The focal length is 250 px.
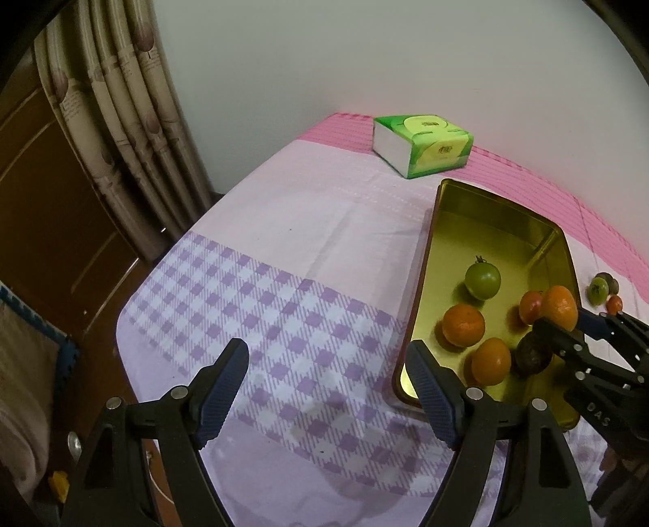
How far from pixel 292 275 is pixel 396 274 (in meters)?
0.10

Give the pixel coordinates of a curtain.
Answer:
(134, 122)

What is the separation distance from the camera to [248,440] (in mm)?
155

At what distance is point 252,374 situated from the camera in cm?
18.6

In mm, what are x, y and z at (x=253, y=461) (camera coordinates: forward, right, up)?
(145, -55, -143)

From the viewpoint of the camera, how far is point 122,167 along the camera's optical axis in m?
0.61

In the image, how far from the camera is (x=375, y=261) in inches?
9.46

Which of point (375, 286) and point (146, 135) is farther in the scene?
point (146, 135)

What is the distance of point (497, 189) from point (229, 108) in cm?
74.4

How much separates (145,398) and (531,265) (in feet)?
1.45

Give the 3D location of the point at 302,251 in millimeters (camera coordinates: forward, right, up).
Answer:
(252, -23, 24)

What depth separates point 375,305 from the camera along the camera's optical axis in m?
0.21

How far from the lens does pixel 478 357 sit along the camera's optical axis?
161 mm

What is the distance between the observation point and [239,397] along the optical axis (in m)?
0.17

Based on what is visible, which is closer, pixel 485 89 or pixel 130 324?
pixel 130 324

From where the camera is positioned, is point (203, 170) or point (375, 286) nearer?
point (375, 286)

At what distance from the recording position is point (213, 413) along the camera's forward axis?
0.07m

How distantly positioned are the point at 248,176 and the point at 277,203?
89 millimetres

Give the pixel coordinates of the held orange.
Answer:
(562, 306)
